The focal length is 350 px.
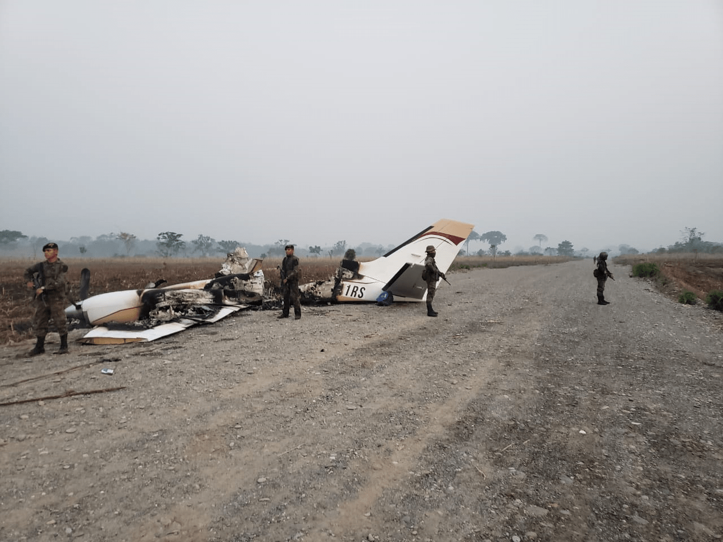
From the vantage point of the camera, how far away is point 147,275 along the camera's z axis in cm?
2273

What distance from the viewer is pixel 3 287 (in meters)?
16.1

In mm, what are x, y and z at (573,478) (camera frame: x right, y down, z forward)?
(1812, 1778, 3016)

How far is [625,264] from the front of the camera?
177 ft

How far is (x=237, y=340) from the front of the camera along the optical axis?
7391mm

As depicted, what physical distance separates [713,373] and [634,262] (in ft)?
196

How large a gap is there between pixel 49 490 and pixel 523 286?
18.7 metres

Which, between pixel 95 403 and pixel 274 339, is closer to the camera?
pixel 95 403

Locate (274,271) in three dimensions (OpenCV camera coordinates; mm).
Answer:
(-6766, 22, 27469)

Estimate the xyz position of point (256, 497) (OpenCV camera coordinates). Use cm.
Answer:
(-82, 177, 276)

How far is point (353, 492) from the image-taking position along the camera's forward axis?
2826 mm

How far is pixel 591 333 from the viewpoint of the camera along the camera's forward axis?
8.03m

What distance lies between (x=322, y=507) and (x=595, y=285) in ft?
67.2

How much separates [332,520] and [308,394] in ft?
7.33

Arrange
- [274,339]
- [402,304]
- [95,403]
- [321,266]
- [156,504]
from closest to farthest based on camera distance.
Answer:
1. [156,504]
2. [95,403]
3. [274,339]
4. [402,304]
5. [321,266]

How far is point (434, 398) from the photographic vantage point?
4.59 metres

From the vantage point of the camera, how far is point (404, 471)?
3.09m

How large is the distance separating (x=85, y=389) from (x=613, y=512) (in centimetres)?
608

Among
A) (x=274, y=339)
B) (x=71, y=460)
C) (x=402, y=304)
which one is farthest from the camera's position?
(x=402, y=304)

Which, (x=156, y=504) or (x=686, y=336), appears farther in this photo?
(x=686, y=336)

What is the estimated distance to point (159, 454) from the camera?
10.9 feet

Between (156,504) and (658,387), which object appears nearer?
(156,504)

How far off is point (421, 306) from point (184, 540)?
9.98 m
